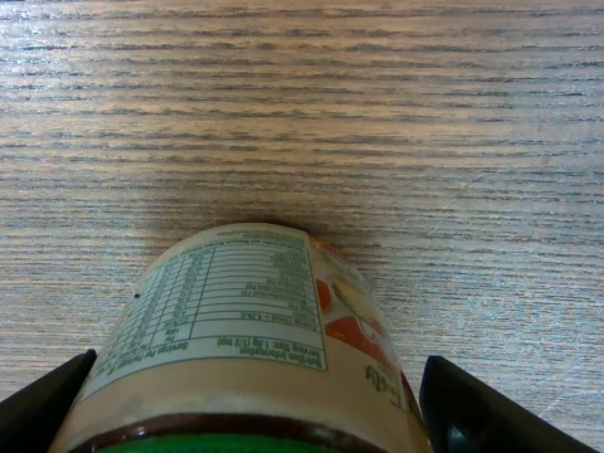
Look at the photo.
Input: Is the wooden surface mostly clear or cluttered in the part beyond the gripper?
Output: It is mostly clear, with only bare wood grain showing.
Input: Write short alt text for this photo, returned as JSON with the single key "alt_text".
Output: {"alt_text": "A rounded container with a printed nutrition label and a green part at its near end, between two black gripper fingers above a wood-grain surface."}
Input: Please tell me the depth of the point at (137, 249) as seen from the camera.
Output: In this image, the depth of the point at (137, 249) is roughly 10.5 centimetres.
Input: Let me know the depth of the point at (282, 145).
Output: Seen from the camera, the point at (282, 145) lies at a depth of 9.6 centimetres.
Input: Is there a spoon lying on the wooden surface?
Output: No, there is no spoon in view.
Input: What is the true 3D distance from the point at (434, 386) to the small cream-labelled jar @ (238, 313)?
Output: The vector from the point at (434, 386) to the small cream-labelled jar @ (238, 313) has a length of 4.8 centimetres.
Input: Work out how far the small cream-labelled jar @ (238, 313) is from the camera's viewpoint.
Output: Seen from the camera, the small cream-labelled jar @ (238, 313) lies at a depth of 7.1 centimetres.
